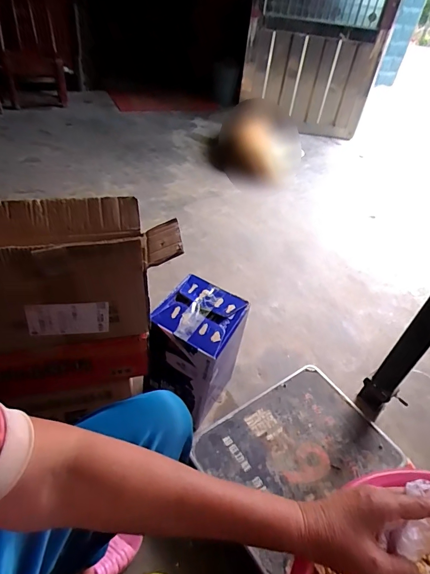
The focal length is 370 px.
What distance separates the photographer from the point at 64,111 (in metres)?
2.51

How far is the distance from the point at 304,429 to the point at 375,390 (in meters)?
0.23

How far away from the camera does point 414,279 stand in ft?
4.92

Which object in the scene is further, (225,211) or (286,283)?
(225,211)

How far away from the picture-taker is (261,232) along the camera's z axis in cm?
160.7

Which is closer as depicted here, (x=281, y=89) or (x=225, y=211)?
(x=225, y=211)

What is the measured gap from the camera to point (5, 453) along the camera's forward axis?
263 mm

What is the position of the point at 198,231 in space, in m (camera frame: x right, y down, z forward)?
(-0.071, -0.239, 1.577)

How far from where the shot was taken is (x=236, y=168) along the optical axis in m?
2.18

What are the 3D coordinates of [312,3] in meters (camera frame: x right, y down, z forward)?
(0.528, -1.531, 1.984)

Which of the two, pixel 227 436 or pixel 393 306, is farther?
pixel 393 306

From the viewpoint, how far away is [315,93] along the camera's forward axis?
2381 millimetres

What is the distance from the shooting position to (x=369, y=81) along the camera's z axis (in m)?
2.34

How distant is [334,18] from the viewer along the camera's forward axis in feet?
6.64

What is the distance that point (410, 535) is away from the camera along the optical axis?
34.0 cm

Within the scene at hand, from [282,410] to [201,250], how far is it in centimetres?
73.6

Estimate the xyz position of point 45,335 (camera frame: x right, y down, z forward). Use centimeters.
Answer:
(-29.6, 8.4, 64.3)

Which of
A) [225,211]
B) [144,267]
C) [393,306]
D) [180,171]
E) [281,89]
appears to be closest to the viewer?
[144,267]

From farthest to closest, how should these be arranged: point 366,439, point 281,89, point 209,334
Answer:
1. point 281,89
2. point 366,439
3. point 209,334

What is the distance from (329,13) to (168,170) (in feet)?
3.98

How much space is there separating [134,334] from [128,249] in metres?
0.19

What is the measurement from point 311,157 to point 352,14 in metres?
0.77

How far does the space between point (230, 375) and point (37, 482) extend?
2.476 feet
